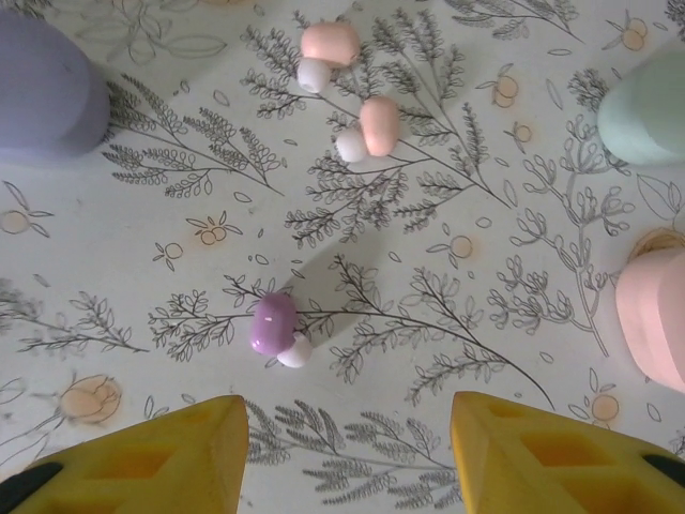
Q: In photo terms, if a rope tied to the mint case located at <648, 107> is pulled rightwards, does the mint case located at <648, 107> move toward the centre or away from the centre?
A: Away from the centre
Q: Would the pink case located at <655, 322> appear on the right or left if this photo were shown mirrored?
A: Left
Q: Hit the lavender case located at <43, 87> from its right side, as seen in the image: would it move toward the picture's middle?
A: No
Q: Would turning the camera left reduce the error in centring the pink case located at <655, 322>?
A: No
